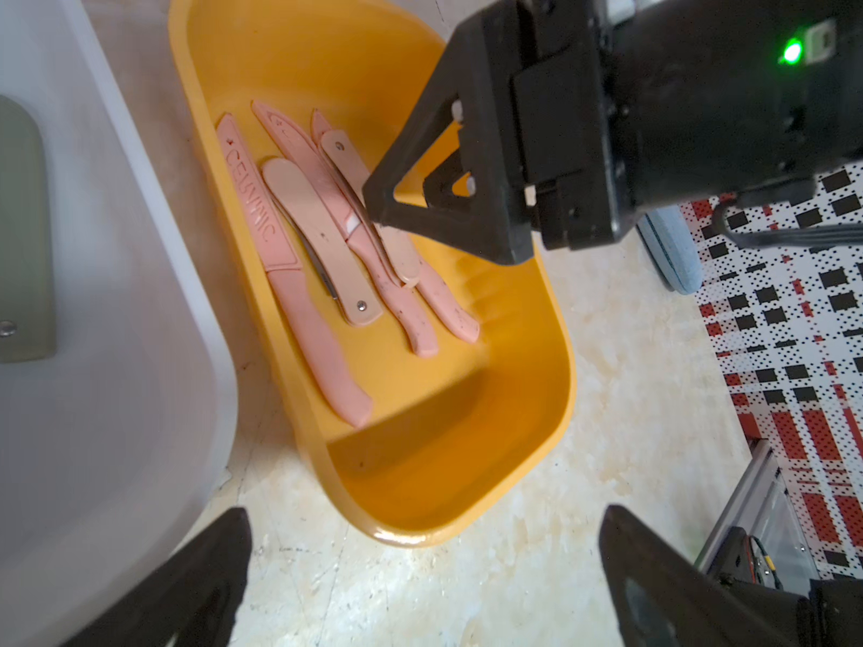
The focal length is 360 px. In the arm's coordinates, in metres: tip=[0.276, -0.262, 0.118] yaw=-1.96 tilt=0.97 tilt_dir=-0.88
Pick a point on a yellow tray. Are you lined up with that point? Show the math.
Yellow tray: at (473, 410)
Going straight down, the gripper lands at: (354, 508)
Offset right in the picture ≈ 0.108 m
Offset up in the picture ≈ 0.043 m
Picture right, in the arm's axes = (cos(yaw), sin(yaw)) = (cos(-1.96), sin(-1.96)) = (-0.379, -0.925)
Picture up, in the arm's axes = (-sin(yaw), cos(yaw)) = (0.925, -0.379)
Move = offset right * picture right + offset up * picture up = 0.108 * (-0.379, -0.925) + 0.043 * (0.925, -0.379) = (-0.001, -0.116) m
New position = tip + move = (0.276, -0.262) + (-0.001, -0.116) = (0.275, -0.378) m
Distance to move = sqrt((-0.001)^2 + (-0.116)^2) = 0.116 m
Lined up (within 0.02 m)? 0.116 >= 0.02, so no
